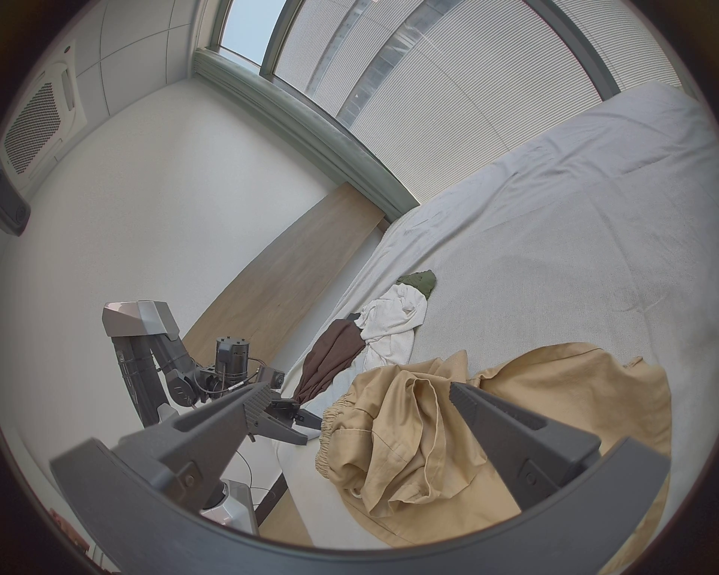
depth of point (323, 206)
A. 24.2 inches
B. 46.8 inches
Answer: B
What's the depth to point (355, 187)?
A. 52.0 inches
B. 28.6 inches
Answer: A
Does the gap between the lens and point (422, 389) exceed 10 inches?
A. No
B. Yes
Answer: A
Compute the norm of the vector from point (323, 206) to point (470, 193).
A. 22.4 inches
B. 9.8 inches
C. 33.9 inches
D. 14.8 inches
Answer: C
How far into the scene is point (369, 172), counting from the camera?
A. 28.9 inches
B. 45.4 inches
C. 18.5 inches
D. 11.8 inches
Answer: B
